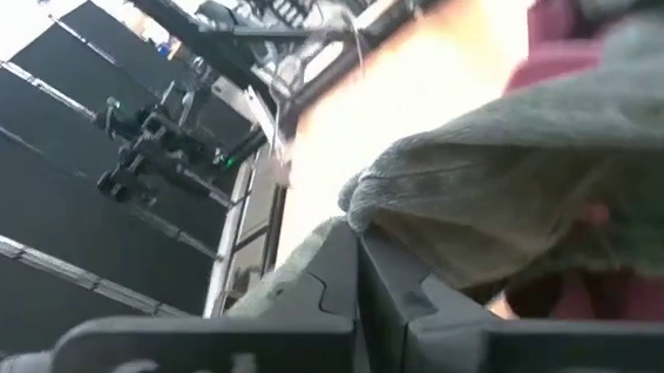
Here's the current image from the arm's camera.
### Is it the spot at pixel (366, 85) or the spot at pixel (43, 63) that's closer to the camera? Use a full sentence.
Between the spot at pixel (366, 85) and the spot at pixel (43, 63), the one closer to the camera is the spot at pixel (366, 85).

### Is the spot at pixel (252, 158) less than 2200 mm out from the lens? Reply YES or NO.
YES

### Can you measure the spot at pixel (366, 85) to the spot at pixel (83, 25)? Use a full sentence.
The vector from the spot at pixel (366, 85) to the spot at pixel (83, 25) has a length of 2709 mm.

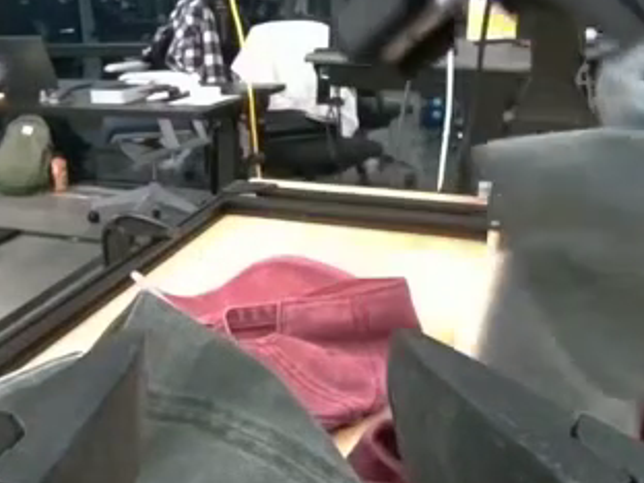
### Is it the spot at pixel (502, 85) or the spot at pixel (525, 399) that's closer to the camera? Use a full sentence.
Between the spot at pixel (502, 85) and the spot at pixel (525, 399), the one closer to the camera is the spot at pixel (525, 399).

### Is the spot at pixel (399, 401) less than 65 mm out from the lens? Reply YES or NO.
NO

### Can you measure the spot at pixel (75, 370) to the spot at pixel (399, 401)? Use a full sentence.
The vector from the spot at pixel (75, 370) to the spot at pixel (399, 401) has a length of 48 mm.

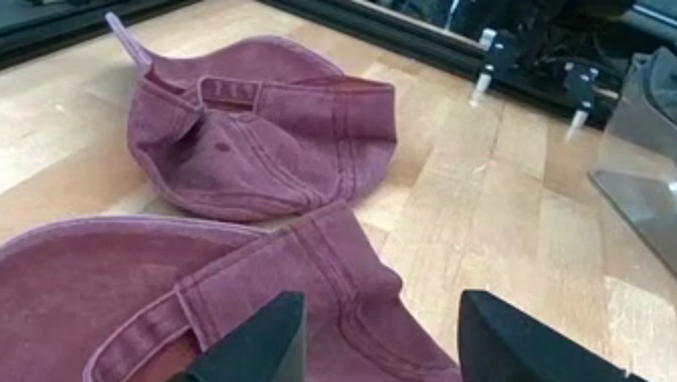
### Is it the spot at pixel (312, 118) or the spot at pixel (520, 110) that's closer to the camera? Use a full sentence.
Between the spot at pixel (312, 118) and the spot at pixel (520, 110), the one closer to the camera is the spot at pixel (312, 118).

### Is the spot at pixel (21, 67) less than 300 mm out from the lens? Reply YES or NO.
NO

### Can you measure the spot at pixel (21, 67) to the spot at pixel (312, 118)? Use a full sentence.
The vector from the spot at pixel (21, 67) to the spot at pixel (312, 118) has a length of 208 mm.

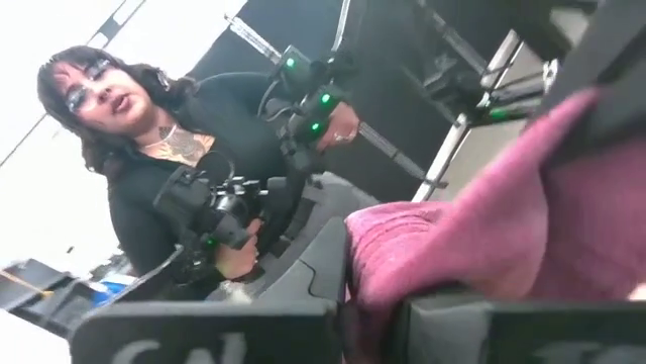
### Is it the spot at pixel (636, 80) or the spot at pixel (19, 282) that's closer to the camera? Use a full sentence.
Between the spot at pixel (636, 80) and the spot at pixel (19, 282), the one closer to the camera is the spot at pixel (636, 80).

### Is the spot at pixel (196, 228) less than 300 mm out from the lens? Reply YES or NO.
NO

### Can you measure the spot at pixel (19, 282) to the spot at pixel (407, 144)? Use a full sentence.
The vector from the spot at pixel (19, 282) to the spot at pixel (407, 144) has a length of 3774 mm.

